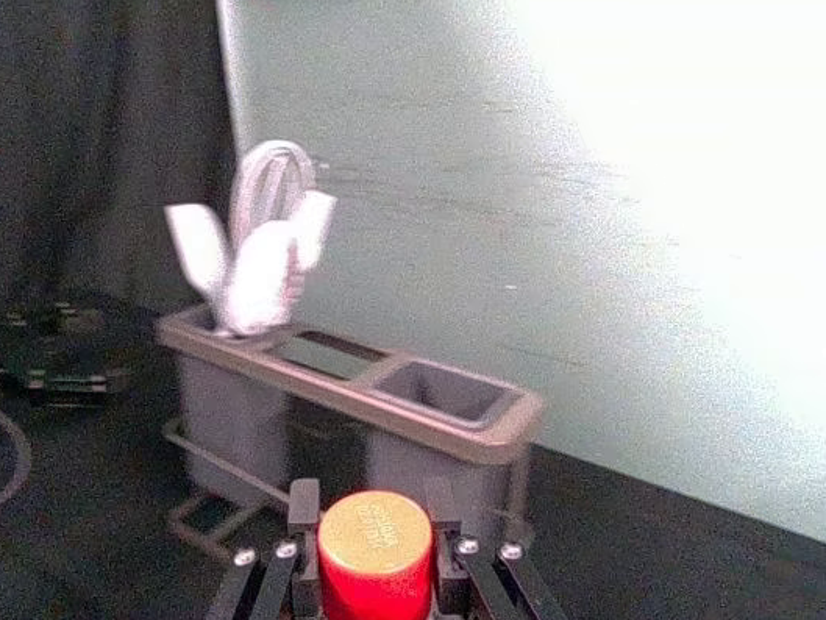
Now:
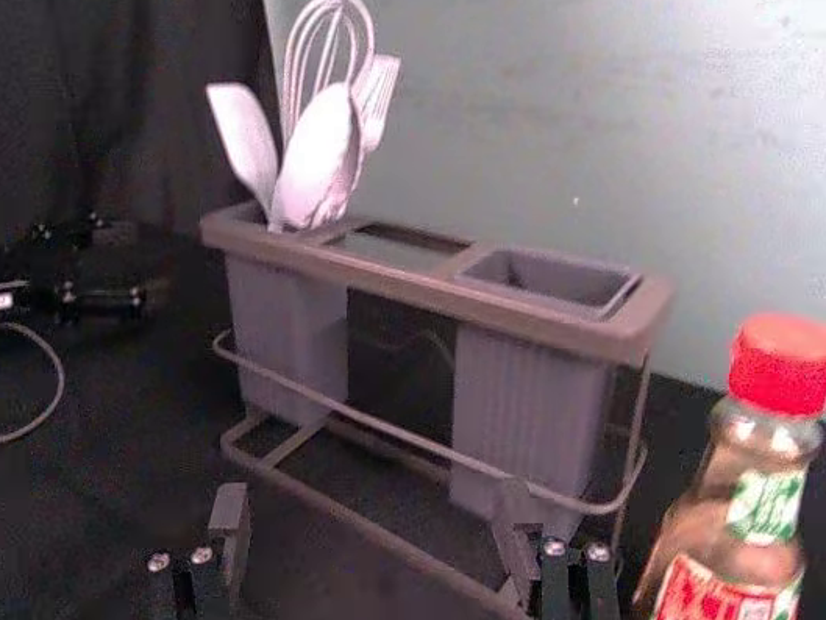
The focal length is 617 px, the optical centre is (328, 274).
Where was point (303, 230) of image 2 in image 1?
[248, 337]
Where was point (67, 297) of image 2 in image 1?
[36, 384]
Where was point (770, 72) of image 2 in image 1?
[668, 185]
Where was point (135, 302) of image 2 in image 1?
[98, 389]
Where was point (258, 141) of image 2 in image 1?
[212, 256]
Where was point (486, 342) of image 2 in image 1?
[394, 443]
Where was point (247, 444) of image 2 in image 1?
[193, 521]
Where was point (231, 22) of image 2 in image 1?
[199, 113]
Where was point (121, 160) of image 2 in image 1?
[88, 236]
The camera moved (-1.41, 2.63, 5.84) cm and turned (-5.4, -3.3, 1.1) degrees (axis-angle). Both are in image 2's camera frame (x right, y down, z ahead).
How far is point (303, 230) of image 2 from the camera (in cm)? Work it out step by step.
Same point in image 1: (248, 337)
Lens distortion: small
Without the rotation = (248, 337) rotated by (5.4, 3.3, -1.1) degrees = (285, 280)
Parallax in y = 280 - 230 = 50 px
Pixels from centre = 280 - 274 = 6 px
Depth = (focal length * move down - pixels from centre * move ahead) / parallax = (617 * 2.63 - 6 * 5.84) / 50 = (1622.71 - 35.04) / 50 = 1587.67 / 50 = 31.8 cm
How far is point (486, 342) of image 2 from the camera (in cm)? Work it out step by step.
Same point in image 1: (394, 443)
Lens distortion: small
Without the rotation = (394, 443) rotated by (5.4, 3.3, -1.1) degrees = (431, 381)
Parallax in x = 431 - 486 = -55 px
Pixels from centre = 431 - 328 = 103 px
Depth = (focal length * move right - pixels from centre * move ahead) / parallax = (617 * (-1.41) - 103 * 5.84) / (-55) = (-869.97 - 601.52) / (-55) = -1471.49 / (-55) = 26.8 cm
